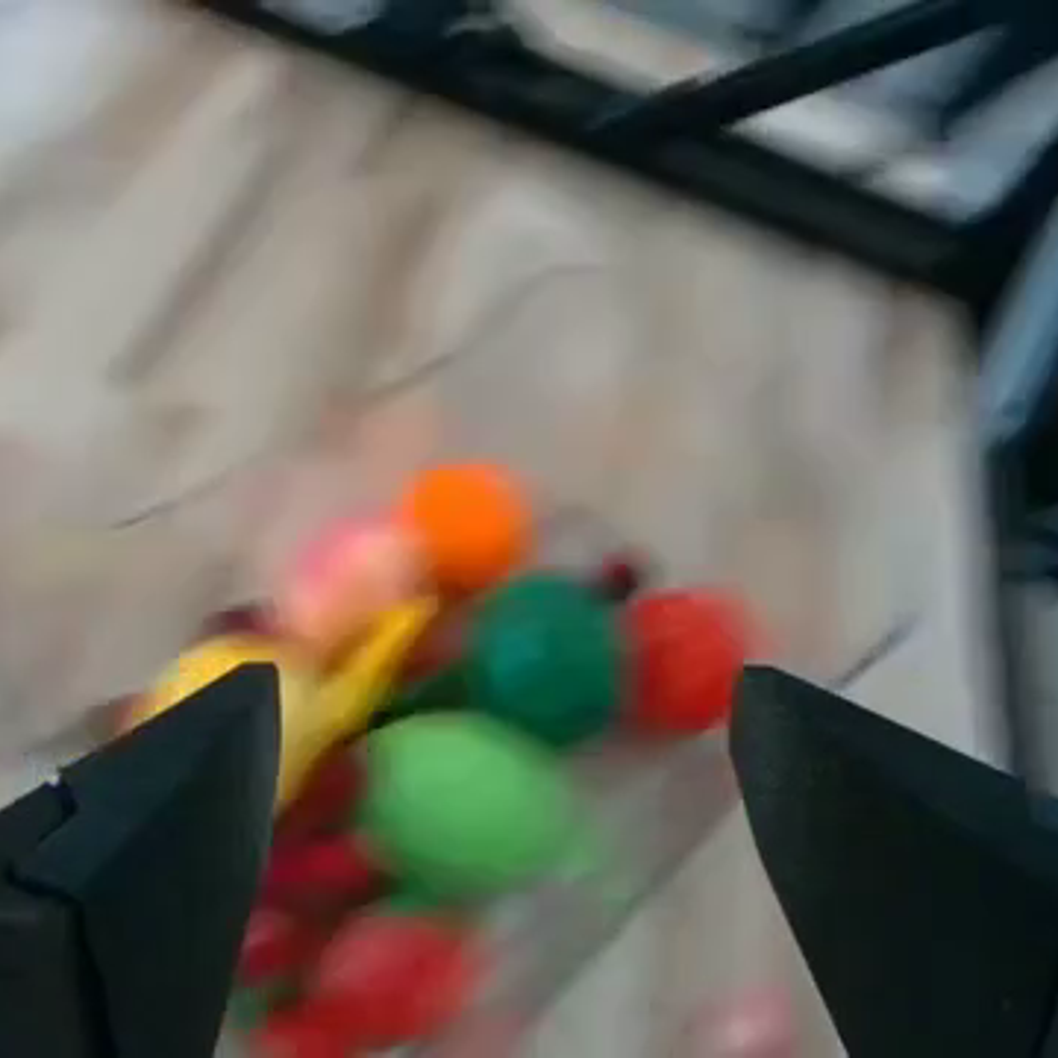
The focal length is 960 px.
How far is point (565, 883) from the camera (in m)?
0.330
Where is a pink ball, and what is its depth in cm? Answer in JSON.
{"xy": [351, 574], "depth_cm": 31.8}
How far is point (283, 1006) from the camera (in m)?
0.266
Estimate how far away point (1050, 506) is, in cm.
65.1
